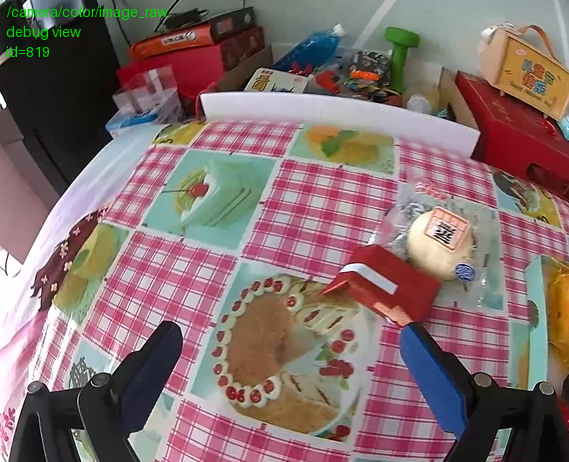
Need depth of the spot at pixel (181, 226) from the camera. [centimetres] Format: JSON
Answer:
{"result_cm": 25}
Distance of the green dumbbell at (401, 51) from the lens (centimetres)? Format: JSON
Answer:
{"result_cm": 42}
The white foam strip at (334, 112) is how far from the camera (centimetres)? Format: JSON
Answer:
{"result_cm": 32}
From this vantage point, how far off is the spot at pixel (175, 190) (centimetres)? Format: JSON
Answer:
{"result_cm": 28}
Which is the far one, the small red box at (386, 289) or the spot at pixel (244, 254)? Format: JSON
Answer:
{"result": "spot at pixel (244, 254)"}
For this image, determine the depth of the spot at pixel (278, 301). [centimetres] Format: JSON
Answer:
{"result_cm": 20}
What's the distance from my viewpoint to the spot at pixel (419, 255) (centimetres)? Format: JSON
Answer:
{"result_cm": 18}
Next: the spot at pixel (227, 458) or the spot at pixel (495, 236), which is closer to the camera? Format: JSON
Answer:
{"result": "spot at pixel (227, 458)"}
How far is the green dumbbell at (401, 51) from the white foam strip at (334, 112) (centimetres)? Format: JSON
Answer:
{"result_cm": 29}
